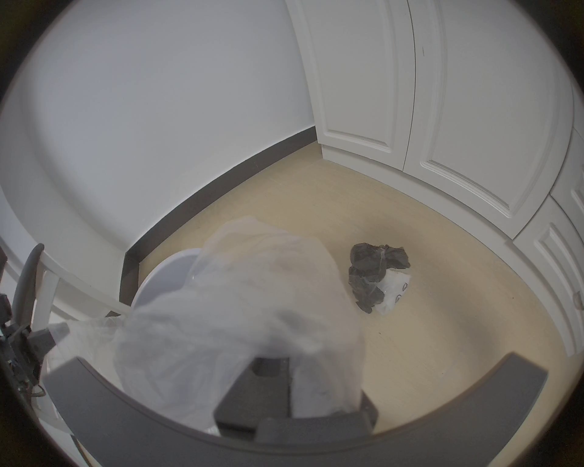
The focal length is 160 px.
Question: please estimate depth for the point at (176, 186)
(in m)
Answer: 0.570 m

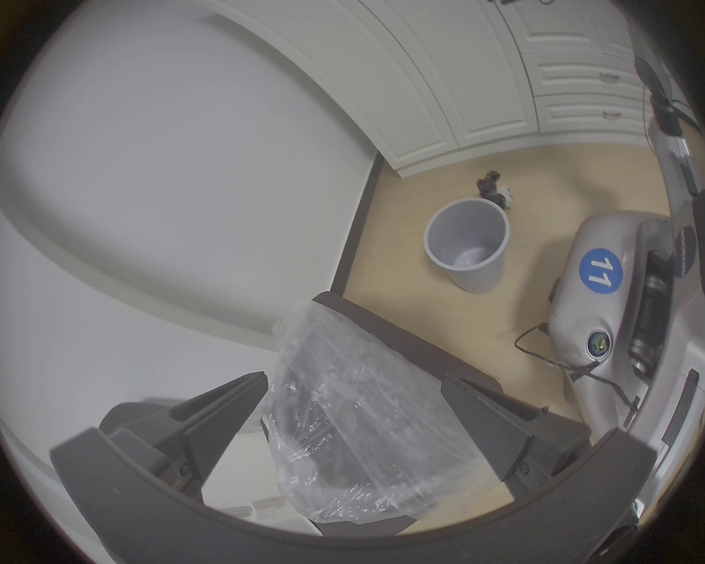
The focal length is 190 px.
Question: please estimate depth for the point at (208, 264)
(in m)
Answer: 0.567 m

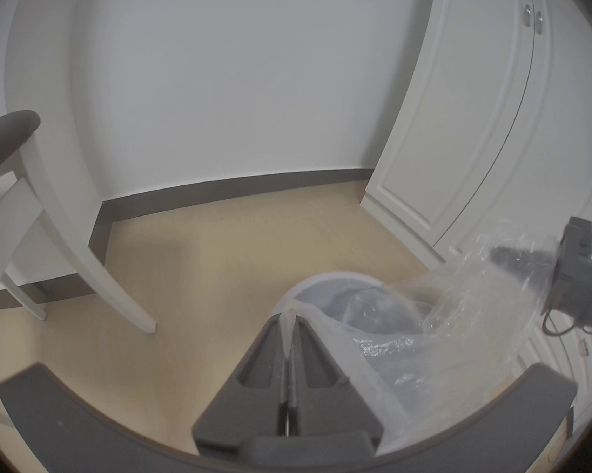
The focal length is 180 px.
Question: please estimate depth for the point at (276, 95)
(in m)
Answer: 0.503 m

